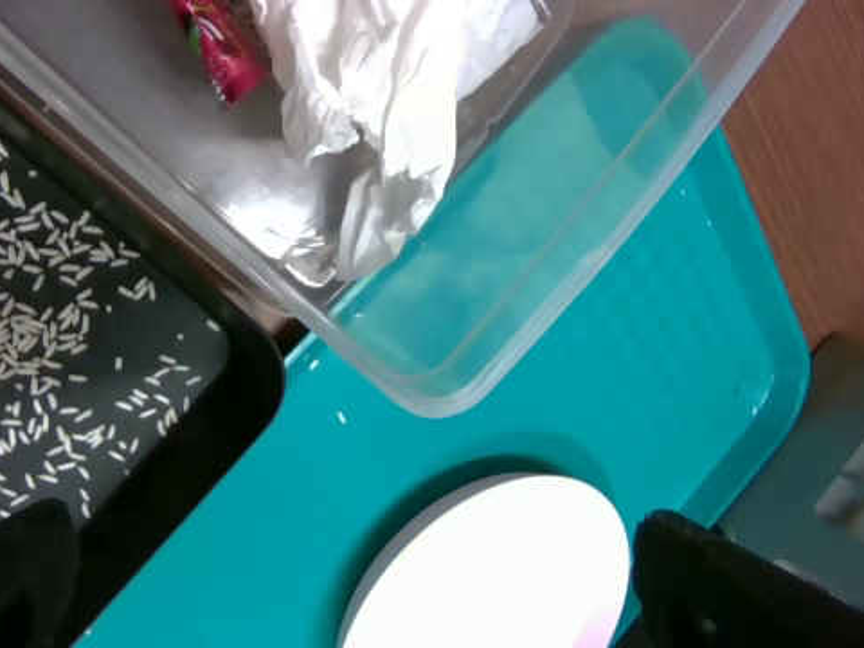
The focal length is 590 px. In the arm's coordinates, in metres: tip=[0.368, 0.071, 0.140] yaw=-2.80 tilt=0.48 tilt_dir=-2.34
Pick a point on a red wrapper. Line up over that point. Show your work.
Red wrapper: at (222, 42)
Going straight down, the gripper lands at: (192, 325)
Error right in the picture ~ 0.005 m
Error up in the picture ~ 0.092 m
Picture right, in the arm's axes = (cos(yaw), sin(yaw)) = (cos(-2.80), sin(-2.80)) = (-0.942, -0.335)
Picture up, in the arm's axes = (-sin(yaw), cos(yaw)) = (0.335, -0.942)
Move = error right * picture right + error up * picture up = 0.005 * (-0.942, -0.335) + 0.092 * (0.335, -0.942) = (0.026, -0.088) m
New position = tip + move = (0.368, 0.071) + (0.026, -0.088) = (0.394, -0.017) m
Length of the move = sqrt(0.026**2 + (-0.088)**2) = 0.092 m
Already lined up (within 0.02 m)? 0.092 >= 0.02, so no
